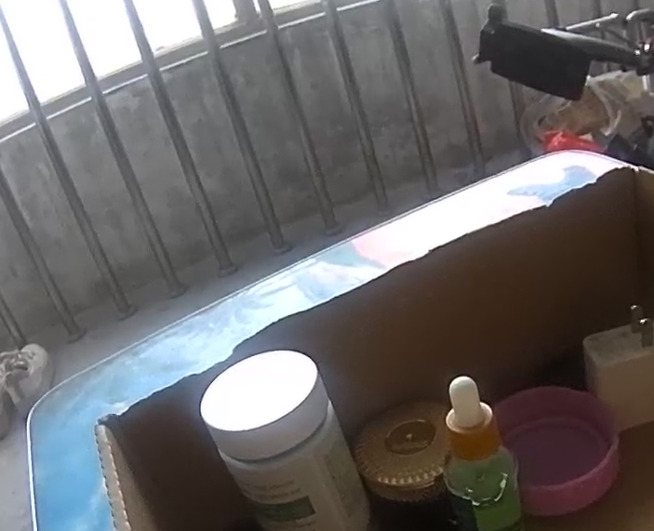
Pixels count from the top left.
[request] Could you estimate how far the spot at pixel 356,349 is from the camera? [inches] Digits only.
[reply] 13
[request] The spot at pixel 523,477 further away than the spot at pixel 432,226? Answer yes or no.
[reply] no
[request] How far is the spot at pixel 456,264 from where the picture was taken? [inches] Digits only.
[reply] 13
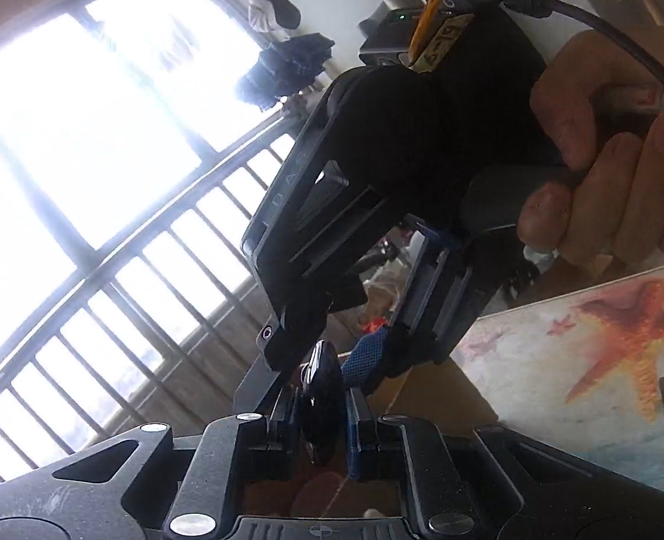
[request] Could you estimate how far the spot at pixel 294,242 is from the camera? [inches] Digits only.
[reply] 6
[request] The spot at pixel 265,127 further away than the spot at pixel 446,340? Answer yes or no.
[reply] yes
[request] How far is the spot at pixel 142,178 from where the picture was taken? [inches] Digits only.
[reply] 64
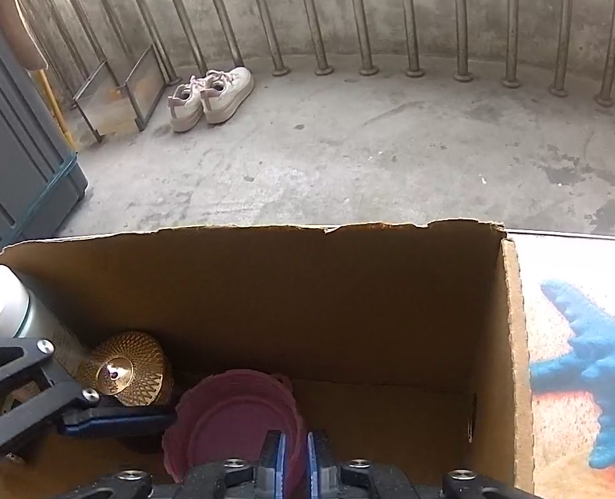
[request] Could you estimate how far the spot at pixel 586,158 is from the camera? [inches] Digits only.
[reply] 39
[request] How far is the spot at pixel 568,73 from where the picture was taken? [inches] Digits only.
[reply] 46
